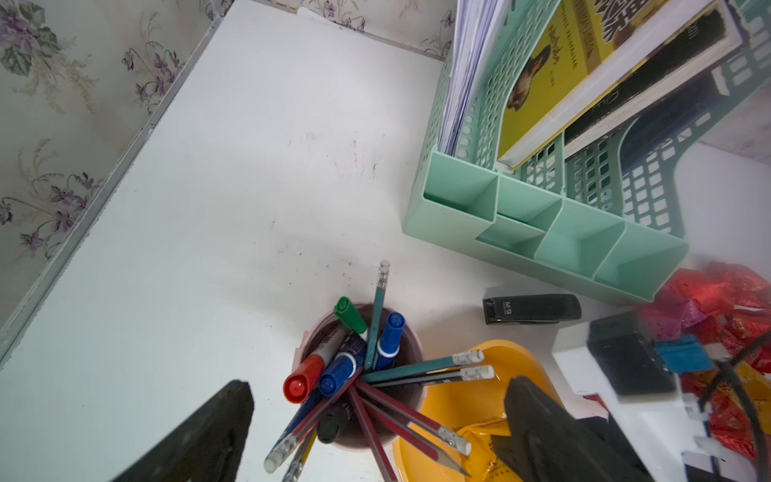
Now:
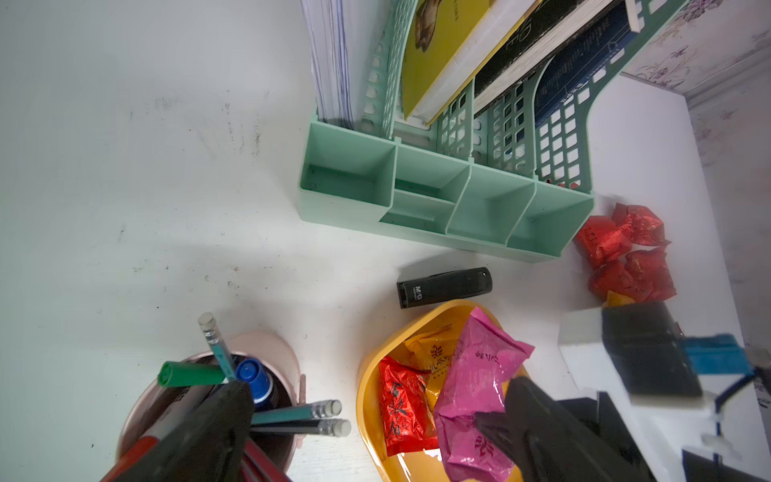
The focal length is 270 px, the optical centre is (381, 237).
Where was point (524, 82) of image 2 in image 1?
[608, 138]
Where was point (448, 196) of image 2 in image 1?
[538, 226]
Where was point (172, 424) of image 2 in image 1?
[328, 354]
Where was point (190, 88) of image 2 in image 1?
[331, 128]
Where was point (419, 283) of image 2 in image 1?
[509, 299]
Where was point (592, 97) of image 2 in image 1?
[678, 154]
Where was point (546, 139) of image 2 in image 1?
[628, 191]
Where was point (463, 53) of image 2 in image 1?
[559, 109]
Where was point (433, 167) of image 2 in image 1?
[526, 198]
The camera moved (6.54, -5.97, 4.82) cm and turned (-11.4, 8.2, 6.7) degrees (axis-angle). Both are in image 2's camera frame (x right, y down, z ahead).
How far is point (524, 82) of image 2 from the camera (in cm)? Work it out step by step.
Match in image 1: (608, 138)
Lens distortion: small, but non-square pixels can throw off triangulation
Estimated depth ≈ 33.9 cm
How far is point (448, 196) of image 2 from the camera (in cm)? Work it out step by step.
Match in image 1: (538, 226)
Lens distortion: small
With the camera's turn undone = (538, 226) rotated by (11.4, -8.2, -6.7) degrees = (489, 158)
Disparity in x = 489 − 448 = 41 px
Pixels from centre = 489 − 381 = 108 px
Depth = (focal length × move right − pixels from centre × move ahead) ÷ disparity = (270 × 6.54 − 108 × 4.82) ÷ 41 = (1765.8 − 520.56) ÷ 41 = 1245.24 ÷ 41 = 30.4 cm
